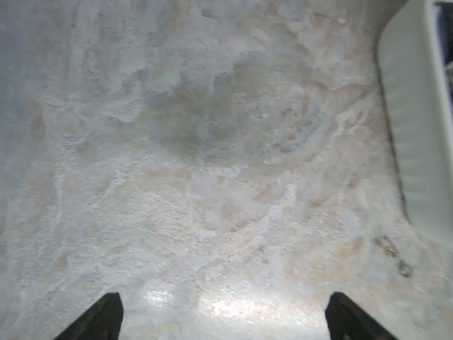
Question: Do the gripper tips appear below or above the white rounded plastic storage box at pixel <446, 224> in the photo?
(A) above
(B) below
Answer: (B)

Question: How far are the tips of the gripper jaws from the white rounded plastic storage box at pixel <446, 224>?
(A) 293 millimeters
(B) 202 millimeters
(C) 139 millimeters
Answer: (B)

